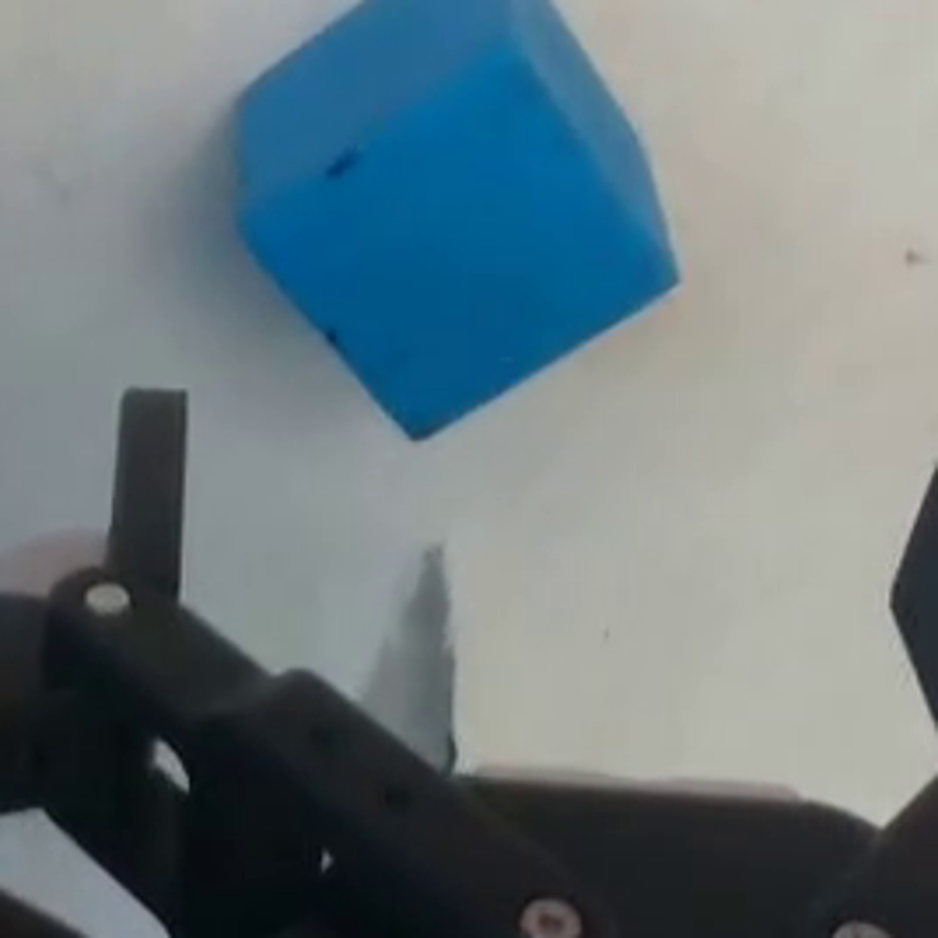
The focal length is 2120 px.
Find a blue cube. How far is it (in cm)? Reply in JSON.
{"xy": [456, 169], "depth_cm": 31.2}
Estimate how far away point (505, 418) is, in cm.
39.8
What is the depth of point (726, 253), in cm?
37.5
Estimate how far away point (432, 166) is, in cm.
31.2
